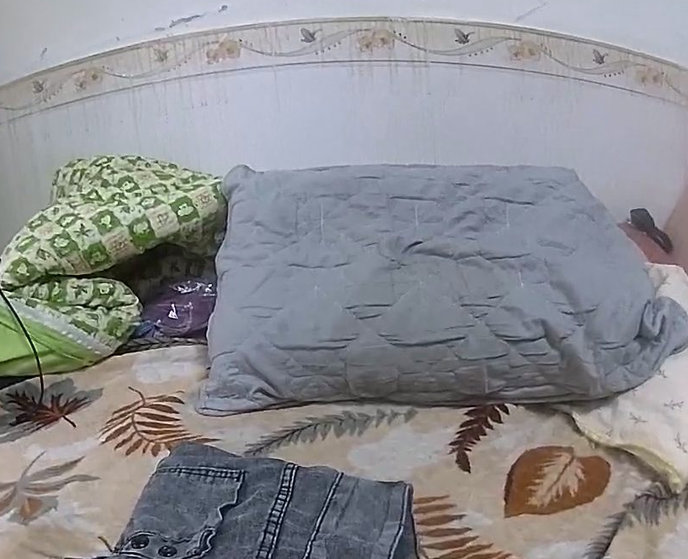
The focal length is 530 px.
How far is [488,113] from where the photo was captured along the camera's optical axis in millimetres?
998

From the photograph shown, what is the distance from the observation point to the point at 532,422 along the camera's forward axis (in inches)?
24.13

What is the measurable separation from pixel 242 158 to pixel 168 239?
0.324 meters

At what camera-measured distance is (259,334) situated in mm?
636

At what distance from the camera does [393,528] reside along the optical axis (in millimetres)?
375

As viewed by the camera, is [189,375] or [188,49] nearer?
[189,375]

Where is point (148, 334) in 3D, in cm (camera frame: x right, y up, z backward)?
(-30.1, -8.0, -77.5)

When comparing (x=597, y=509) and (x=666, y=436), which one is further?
(x=666, y=436)

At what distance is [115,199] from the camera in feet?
2.574

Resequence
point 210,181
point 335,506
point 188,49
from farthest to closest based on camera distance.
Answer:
1. point 188,49
2. point 210,181
3. point 335,506

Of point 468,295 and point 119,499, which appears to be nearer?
point 119,499

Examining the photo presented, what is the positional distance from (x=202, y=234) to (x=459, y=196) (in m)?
0.396

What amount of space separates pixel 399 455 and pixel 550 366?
221 millimetres

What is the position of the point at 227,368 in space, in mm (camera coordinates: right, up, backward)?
(-145, -110, -639)

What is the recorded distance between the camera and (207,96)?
1.003 m

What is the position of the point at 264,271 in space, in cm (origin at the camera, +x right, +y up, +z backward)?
(-10.5, 1.1, -69.6)

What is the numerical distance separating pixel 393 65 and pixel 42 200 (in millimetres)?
805

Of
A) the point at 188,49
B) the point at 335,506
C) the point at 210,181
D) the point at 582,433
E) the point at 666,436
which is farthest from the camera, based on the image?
the point at 188,49

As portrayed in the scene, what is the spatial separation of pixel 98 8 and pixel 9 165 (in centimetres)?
42.2

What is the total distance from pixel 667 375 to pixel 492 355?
0.236 meters

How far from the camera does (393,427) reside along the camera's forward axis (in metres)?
0.593

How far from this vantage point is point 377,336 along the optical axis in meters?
0.619

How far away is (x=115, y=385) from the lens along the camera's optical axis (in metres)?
0.671
